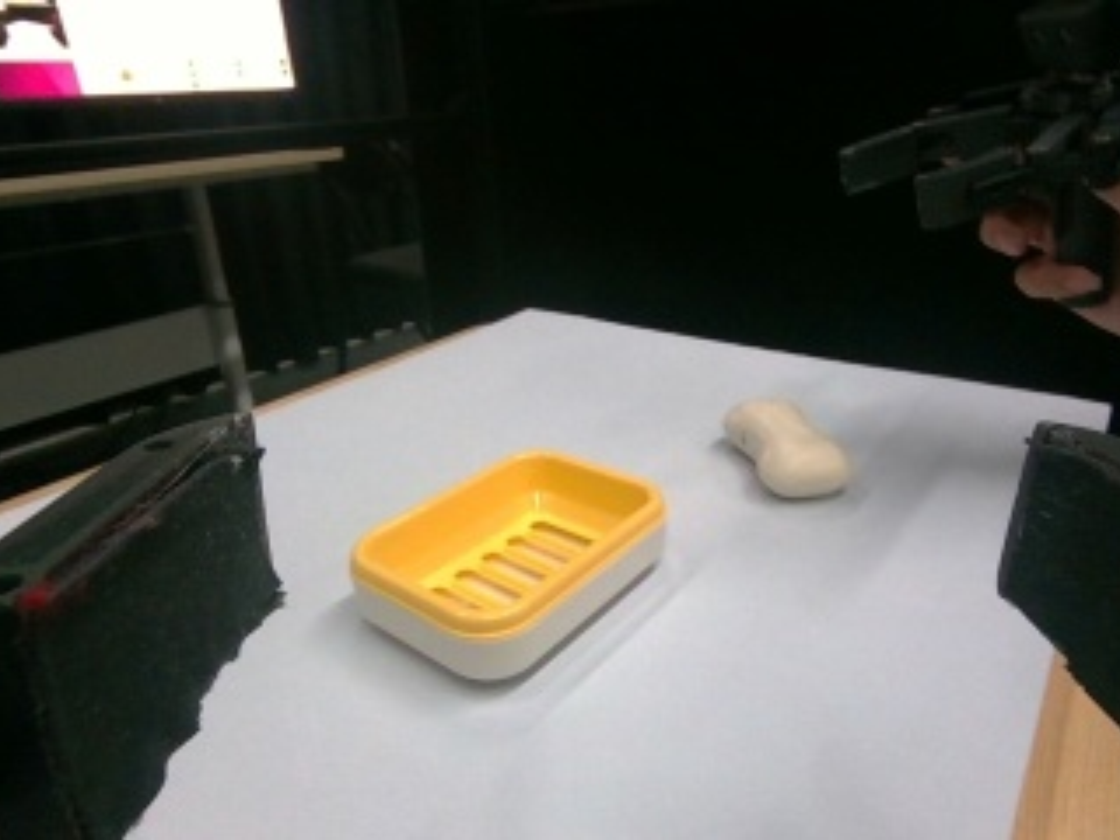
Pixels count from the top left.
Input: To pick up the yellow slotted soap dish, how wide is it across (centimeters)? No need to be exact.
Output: 13 centimetres
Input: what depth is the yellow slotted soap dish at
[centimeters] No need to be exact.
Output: 35 centimetres
